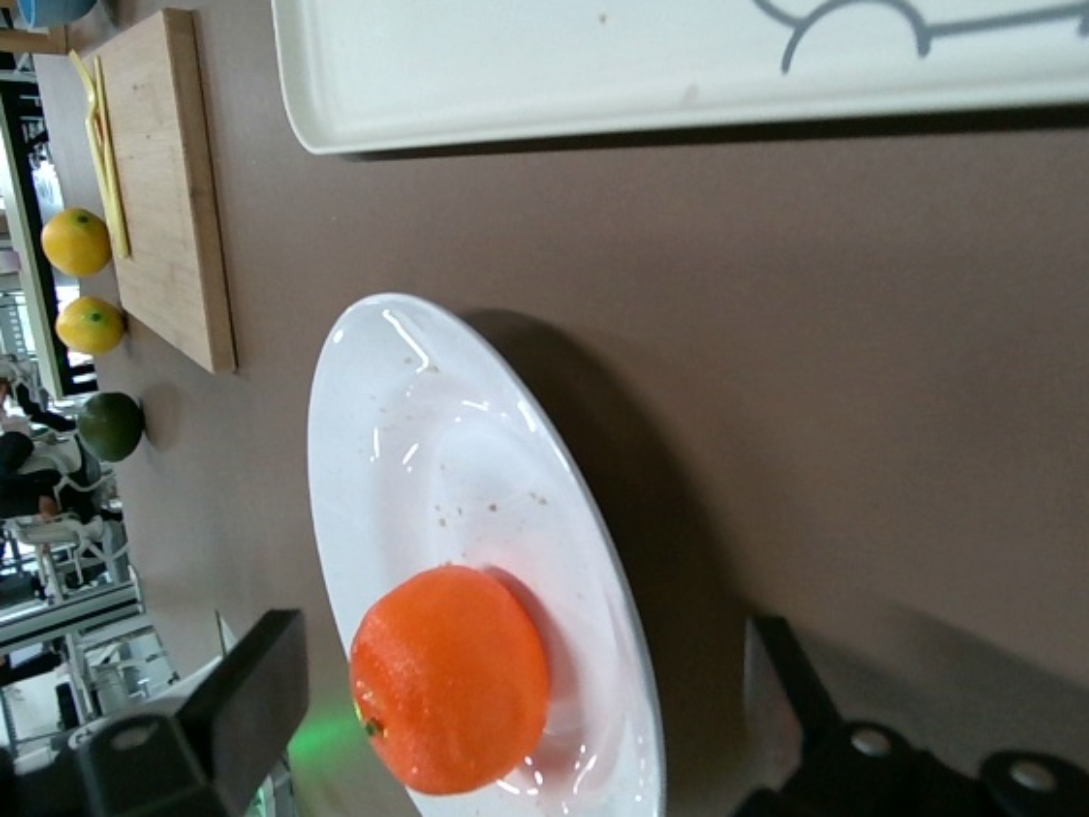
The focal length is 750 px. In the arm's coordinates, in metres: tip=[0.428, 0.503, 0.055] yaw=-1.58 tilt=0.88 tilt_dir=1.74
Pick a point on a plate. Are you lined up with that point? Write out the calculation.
Plate: pixel (436, 461)
Where the gripper would land, going straight down: (617, 590)
Gap right in the image ≈ -0.136 m
Gap up in the image ≈ -0.016 m (measured in the arm's xy plane; from this camera angle, the point appears above the landing spot)
Image right, in the arm's axes = (cos(yaw), sin(yaw)) = (cos(-1.58), sin(-1.58)) = (-0.009, -1.000)
Image up, in the arm's axes = (-sin(yaw), cos(yaw)) = (1.000, -0.009)
Move = gap right × image right + gap up × image up = -0.136 × (-0.009, -1.000) + (-0.016) × (1.000, -0.009) = (-0.015, 0.136) m
New position = tip + move = (0.428, 0.503) + (-0.015, 0.136) = (0.413, 0.639) m
Distance to move = √((-0.015)² + 0.136²) = 0.137 m
Lined up (within 0.02 m)? 0.137 ≥ 0.02, so no
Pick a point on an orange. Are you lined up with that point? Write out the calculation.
Orange: pixel (446, 655)
Where the gripper would land, going straight down: (617, 590)
Gap right in the image ≈ -0.071 m
Gap up in the image ≈ -0.053 m
Image right, in the arm's axes = (cos(yaw), sin(yaw)) = (cos(-1.58), sin(-1.58)) = (-0.009, -1.000)
Image up, in the arm's axes = (-sin(yaw), cos(yaw)) = (1.000, -0.009)
Move = gap right × image right + gap up × image up = -0.071 × (-0.009, -1.000) + (-0.053) × (1.000, -0.009) = (-0.052, 0.071) m
New position = tip + move = (0.428, 0.503) + (-0.052, 0.071) = (0.376, 0.574) m
Distance to move = √((-0.052)² + 0.071²) = 0.088 m
Lined up (within 0.02 m)? 0.088 ≥ 0.02, so no
